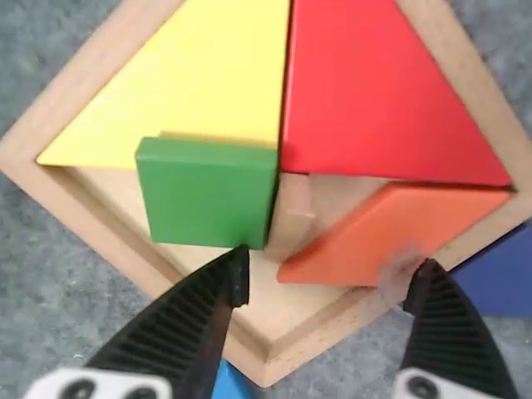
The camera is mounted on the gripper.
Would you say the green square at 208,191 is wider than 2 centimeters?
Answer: yes
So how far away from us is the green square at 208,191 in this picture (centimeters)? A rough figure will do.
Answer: It's 10 centimeters away.
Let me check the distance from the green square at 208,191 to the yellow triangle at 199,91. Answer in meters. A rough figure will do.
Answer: approx 0.03 meters
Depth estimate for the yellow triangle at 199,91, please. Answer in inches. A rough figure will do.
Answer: Around 4 inches.
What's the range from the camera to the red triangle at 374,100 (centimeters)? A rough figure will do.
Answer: About 10 centimeters from the camera.
